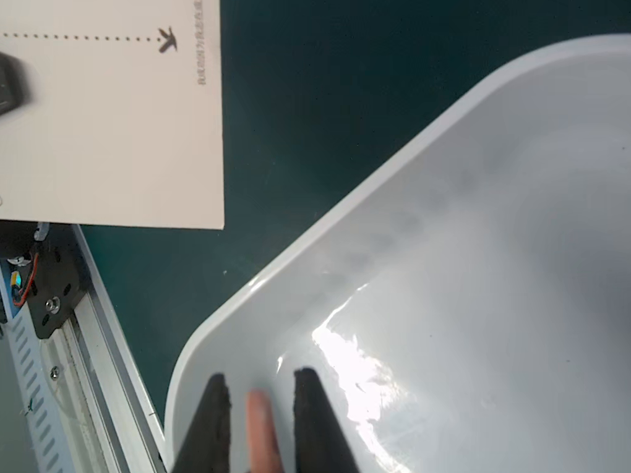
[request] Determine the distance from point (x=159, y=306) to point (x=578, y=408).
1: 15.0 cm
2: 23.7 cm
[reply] 2
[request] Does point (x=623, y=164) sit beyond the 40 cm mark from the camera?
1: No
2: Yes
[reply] 1
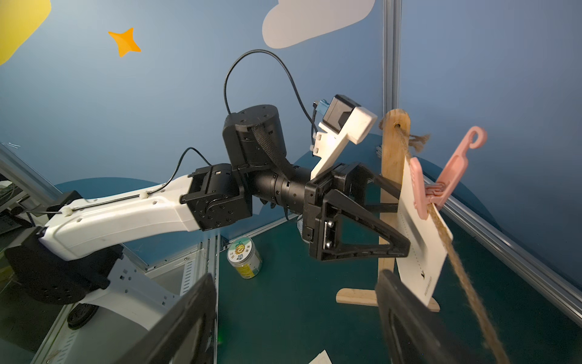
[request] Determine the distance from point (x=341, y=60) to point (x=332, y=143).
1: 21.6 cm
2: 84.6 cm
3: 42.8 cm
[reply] 3
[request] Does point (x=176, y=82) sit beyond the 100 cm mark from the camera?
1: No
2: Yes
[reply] 1
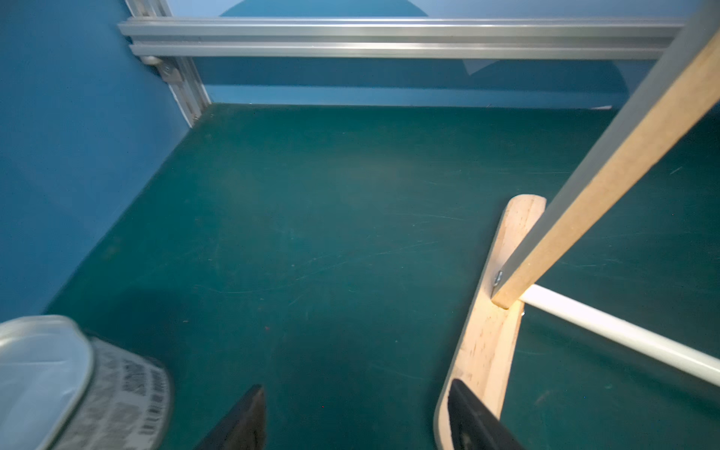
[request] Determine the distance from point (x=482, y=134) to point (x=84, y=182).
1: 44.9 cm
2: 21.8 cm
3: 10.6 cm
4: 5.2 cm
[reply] 1
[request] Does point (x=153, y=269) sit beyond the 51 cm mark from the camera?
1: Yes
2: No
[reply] 2
